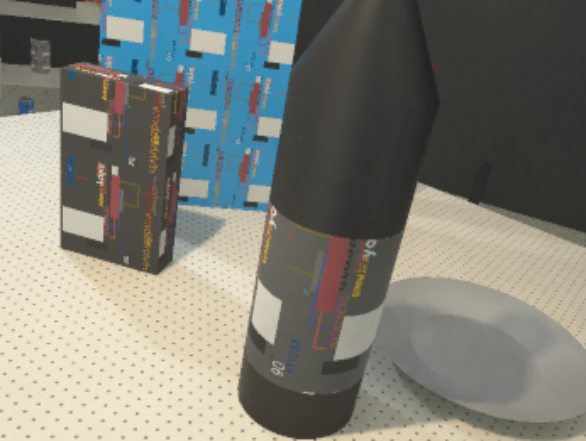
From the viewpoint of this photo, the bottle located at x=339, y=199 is 329 mm away.
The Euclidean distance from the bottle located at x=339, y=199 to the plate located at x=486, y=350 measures 282 mm.
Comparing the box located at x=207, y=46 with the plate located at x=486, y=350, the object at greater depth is the box.
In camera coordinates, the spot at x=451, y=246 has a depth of 728 mm.
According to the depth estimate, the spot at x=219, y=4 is 612 mm from the camera.
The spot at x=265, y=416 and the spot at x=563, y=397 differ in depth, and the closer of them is the spot at x=265, y=416.
